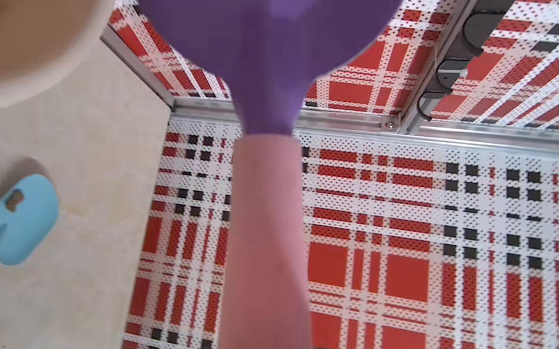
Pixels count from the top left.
What's the depth of the spot at 402,81 in this frame?
Approximately 549 mm.
Give the 3D distance separating the spot at 127,90 and the spot at 11,74.
Approximately 419 mm.
Not the pixel distance, the real one: how far is the spot at 402,81 from the spot at 20,326?
Approximately 585 mm.
